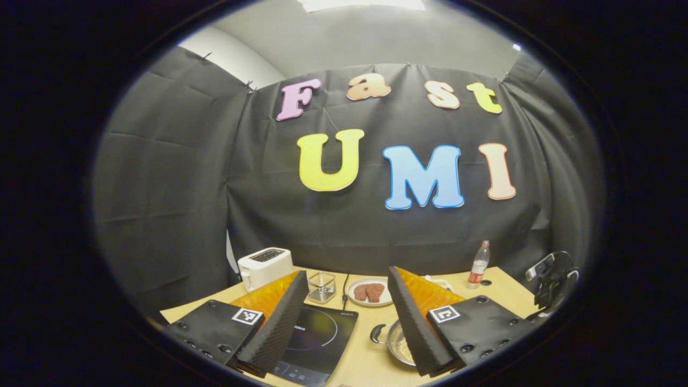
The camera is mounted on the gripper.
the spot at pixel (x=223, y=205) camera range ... 88.6 cm
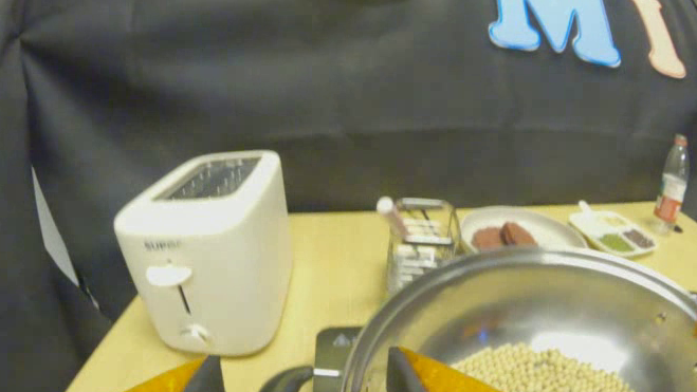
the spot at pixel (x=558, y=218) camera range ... 58.5 cm
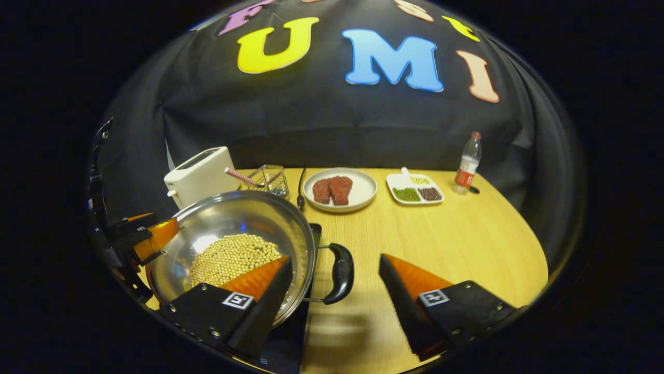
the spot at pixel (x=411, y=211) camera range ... 37.4 cm
